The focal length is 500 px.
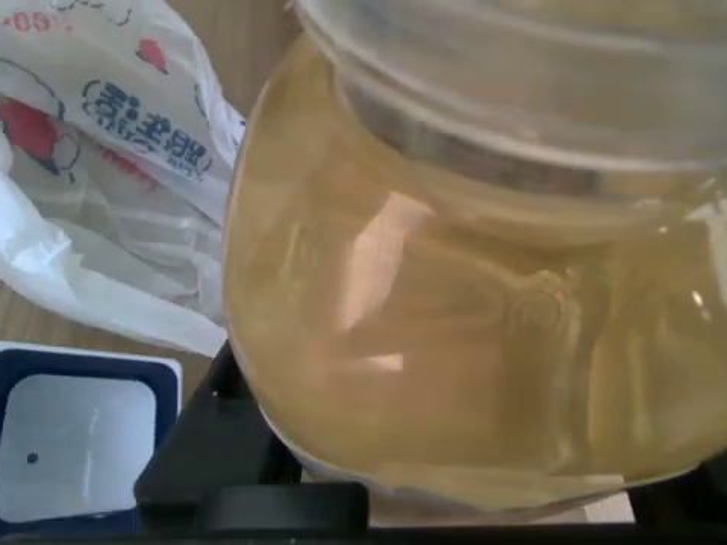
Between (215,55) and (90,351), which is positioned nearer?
(90,351)

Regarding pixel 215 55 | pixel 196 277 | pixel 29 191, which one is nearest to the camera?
pixel 29 191

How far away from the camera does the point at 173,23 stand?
409mm

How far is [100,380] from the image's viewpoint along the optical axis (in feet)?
0.856

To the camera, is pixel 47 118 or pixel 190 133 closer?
pixel 47 118

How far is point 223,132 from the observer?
44.5 cm

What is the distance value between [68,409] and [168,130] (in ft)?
0.841

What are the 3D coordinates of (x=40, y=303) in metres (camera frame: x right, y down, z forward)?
(-0.163, 0.016, 0.261)

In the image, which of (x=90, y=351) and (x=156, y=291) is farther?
(x=156, y=291)

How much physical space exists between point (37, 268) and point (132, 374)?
0.233 ft

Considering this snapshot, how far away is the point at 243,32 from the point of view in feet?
2.017

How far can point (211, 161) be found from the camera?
44.7 centimetres

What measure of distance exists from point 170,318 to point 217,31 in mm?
416

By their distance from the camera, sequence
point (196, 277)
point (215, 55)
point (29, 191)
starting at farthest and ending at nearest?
1. point (215, 55)
2. point (196, 277)
3. point (29, 191)

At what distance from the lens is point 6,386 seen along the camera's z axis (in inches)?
9.12

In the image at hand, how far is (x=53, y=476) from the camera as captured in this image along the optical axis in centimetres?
23.2

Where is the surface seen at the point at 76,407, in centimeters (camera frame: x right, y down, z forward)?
(-13.9, 6.6, 24.9)

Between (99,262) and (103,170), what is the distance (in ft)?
0.269

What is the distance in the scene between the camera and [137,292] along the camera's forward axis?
10.87 inches

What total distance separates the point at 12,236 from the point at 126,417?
102mm

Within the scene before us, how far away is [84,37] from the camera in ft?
1.218

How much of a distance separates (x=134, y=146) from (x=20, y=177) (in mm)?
82

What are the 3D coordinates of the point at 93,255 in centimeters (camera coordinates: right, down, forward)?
(-17.3, -1.1, 33.0)
